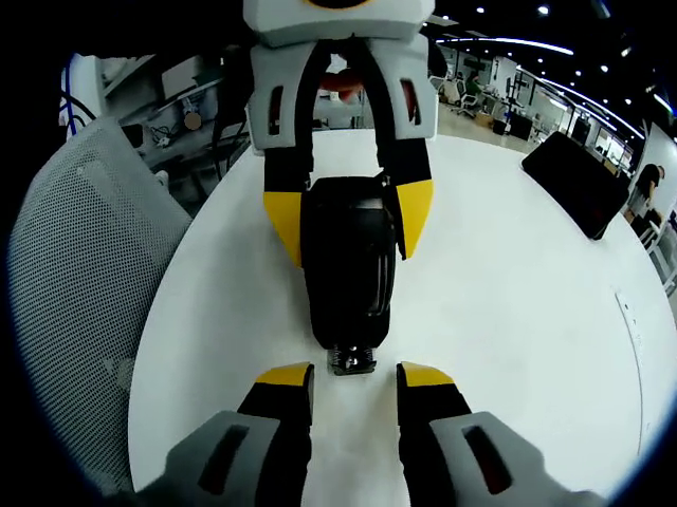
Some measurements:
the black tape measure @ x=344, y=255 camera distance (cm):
10.1
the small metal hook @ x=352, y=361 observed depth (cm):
11.8
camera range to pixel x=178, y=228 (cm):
22.0
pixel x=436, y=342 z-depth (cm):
13.7
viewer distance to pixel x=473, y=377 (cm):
11.7
